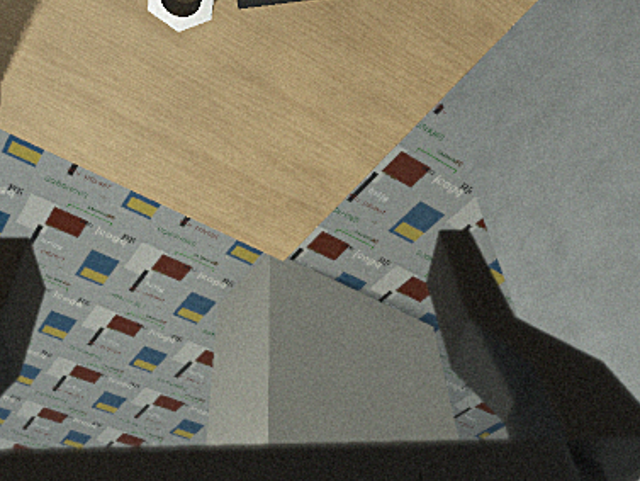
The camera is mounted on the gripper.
From the viewpoint of this photo, the surface at (488,87) is 40.9 in away.
Relative to the camera, the surface at (124,48) sits at a depth of 16.3 in.
The distance from the camera to the nut located at (174,7) comes out to 15.2 in.
From the lens, the surface at (218,383) is about 63.9 in away.
The scene depth at the surface at (294,4) is 15.8 in.
Going straight from the surface at (488,87) to the nut located at (174,7) covers 29.4 in.
